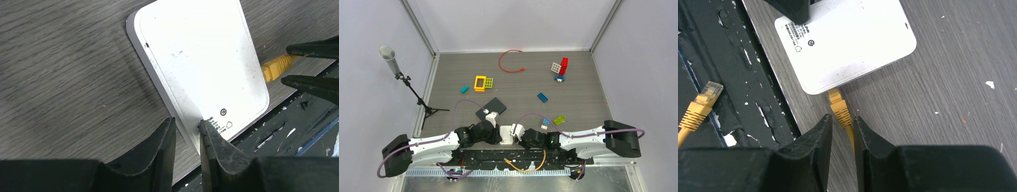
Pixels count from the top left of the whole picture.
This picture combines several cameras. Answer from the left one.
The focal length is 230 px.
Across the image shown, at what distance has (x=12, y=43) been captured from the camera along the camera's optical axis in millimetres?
123

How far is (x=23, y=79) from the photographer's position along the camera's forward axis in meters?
0.13

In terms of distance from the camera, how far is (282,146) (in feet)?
0.70

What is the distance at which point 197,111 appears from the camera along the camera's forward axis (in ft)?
0.48

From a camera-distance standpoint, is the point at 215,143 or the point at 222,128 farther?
the point at 222,128

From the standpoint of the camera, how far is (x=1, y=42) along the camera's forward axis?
0.12m

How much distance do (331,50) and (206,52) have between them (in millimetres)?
83

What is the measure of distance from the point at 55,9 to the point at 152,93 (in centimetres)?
7.2

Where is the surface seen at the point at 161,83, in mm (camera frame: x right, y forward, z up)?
(-5, 137, 7)

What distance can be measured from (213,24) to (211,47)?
1.4cm

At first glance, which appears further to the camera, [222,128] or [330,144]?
[330,144]

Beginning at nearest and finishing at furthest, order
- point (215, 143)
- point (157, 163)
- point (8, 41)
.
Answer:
1. point (157, 163)
2. point (215, 143)
3. point (8, 41)

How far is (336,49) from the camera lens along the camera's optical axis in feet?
0.45

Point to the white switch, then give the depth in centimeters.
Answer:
(199, 48), 13.6 centimeters

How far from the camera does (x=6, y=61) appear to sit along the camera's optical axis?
123mm

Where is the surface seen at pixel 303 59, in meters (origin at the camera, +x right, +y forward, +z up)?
(0.127, 0.203, 0.034)

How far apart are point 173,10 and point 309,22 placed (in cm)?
14.5

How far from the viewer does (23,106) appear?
0.13 metres
